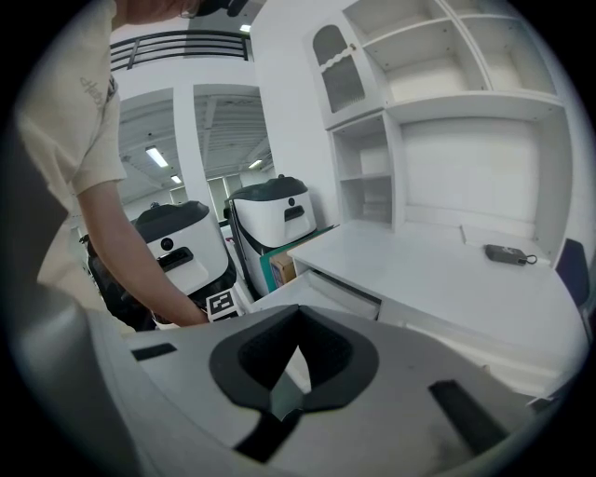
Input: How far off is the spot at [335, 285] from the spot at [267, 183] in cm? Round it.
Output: ~71 cm
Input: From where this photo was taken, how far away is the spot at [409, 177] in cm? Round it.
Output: ~59 cm
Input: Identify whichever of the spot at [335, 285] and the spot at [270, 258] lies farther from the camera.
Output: The spot at [270, 258]
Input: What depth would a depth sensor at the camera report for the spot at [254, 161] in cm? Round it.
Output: ~441 cm
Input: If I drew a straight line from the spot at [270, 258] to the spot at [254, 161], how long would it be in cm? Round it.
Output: ~470 cm
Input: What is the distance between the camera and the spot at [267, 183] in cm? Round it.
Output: ~85 cm
